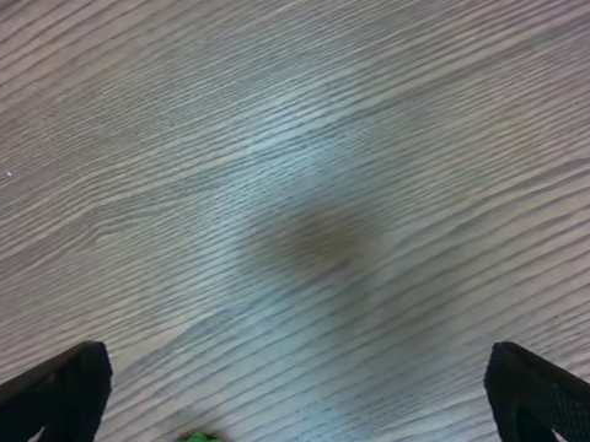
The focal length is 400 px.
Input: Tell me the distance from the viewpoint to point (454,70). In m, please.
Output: Depth: 0.263 metres.
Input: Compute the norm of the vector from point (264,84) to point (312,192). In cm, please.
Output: Close to 8.0 centimetres.
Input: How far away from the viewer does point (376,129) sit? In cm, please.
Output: It's 26.8 centimetres away.
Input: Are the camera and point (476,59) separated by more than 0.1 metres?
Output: yes
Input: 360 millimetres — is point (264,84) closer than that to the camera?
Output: yes
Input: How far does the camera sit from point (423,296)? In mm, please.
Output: Around 272 millimetres.
